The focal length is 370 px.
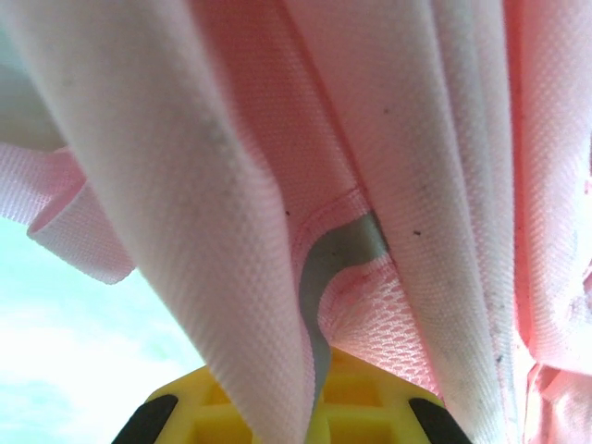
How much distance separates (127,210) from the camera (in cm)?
5.5

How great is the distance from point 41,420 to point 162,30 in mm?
155

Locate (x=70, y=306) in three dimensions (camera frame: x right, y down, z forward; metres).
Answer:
(-0.080, 0.030, 0.132)

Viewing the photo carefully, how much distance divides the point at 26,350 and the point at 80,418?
1.52 inches

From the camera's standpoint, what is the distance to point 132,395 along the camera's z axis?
0.507 ft

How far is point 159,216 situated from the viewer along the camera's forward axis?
0.054 meters

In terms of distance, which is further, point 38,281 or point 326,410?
point 38,281

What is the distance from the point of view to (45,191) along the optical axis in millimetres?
114

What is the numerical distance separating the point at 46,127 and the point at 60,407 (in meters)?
0.106

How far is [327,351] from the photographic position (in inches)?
3.16

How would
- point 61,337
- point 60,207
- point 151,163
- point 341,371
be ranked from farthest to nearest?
point 61,337 → point 60,207 → point 341,371 → point 151,163

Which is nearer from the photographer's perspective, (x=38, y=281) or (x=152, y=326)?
(x=38, y=281)

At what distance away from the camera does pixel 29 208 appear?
11.4 cm

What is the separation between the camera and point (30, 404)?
0.134 meters

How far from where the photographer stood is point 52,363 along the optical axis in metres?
0.134

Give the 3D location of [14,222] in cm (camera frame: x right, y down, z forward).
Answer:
(-8.9, -0.1, 11.6)

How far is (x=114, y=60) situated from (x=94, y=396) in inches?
5.68

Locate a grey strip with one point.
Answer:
(324, 268)

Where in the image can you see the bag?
(231, 138)
